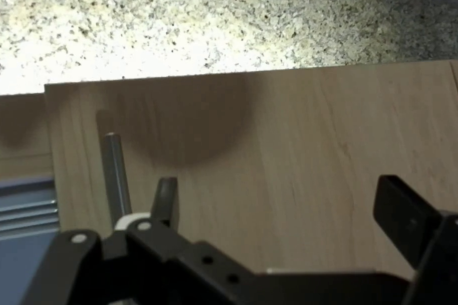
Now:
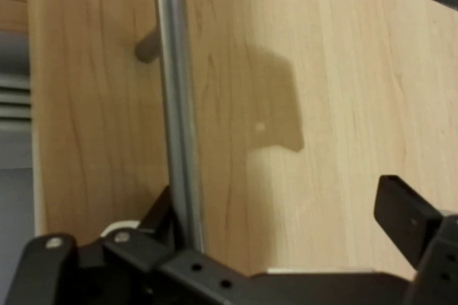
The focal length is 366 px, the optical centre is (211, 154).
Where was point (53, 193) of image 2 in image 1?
hidden
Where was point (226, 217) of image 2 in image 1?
hidden
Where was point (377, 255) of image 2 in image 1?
hidden
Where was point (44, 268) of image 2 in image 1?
on the gripper
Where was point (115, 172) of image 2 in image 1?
hidden
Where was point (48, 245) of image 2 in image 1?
on the gripper
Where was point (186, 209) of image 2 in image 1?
moved
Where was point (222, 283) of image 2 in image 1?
on the gripper
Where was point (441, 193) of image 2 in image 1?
hidden
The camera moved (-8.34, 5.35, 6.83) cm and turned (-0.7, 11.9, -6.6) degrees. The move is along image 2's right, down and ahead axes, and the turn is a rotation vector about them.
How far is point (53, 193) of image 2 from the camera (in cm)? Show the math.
Same point in image 1: hidden, so can't triangulate
Depth by eye ≈ 16.4 cm
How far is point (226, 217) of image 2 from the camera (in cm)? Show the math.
Same point in image 1: hidden, so can't triangulate
Depth by eye ≈ 20.5 cm
